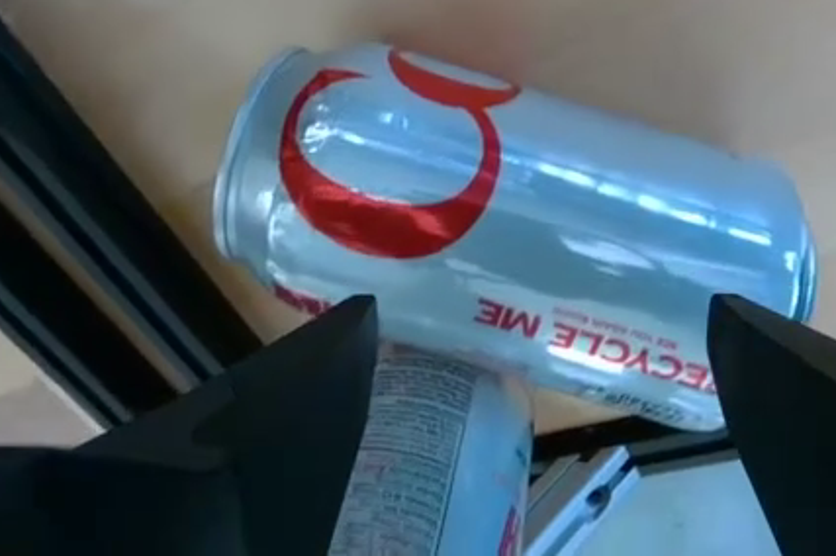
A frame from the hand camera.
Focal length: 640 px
My fingers vs the silver can near (x=511, y=245): how far apart, left to right in millimeters?
Answer: 3 mm left
What's the distance from my viewpoint to the silver can near (x=511, y=245)?
a) 132 mm
b) 89 mm
Answer: a) 132 mm
